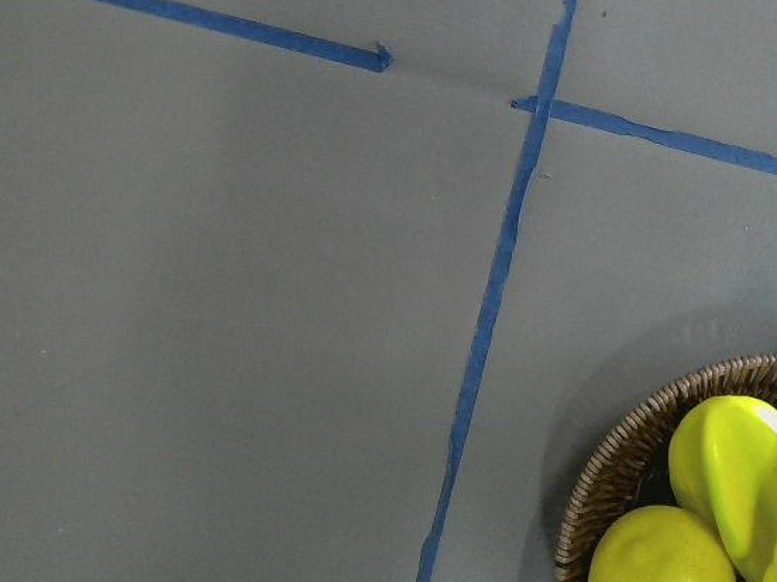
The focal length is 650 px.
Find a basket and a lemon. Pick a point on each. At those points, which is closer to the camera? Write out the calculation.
Basket: at (622, 479), depth ≈ 35.3 cm
Lemon: at (659, 560), depth ≈ 30.4 cm
Compare the depths: 30.4 < 35.3
Closer to the camera: lemon
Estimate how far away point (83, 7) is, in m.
0.35
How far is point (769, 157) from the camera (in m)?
0.37
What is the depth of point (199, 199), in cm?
35.8
